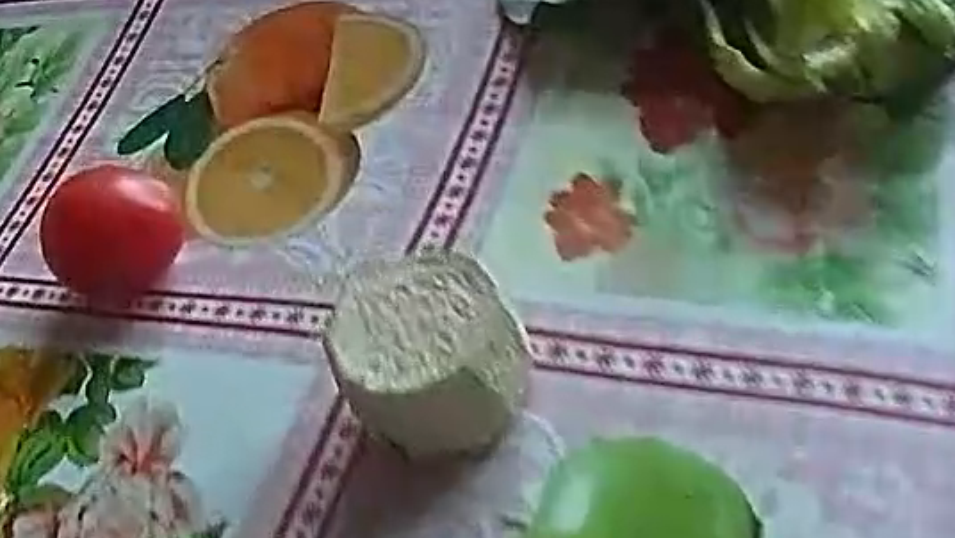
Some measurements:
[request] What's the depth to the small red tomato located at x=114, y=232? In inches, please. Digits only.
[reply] 9.5
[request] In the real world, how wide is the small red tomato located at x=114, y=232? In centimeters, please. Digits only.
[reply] 3.2
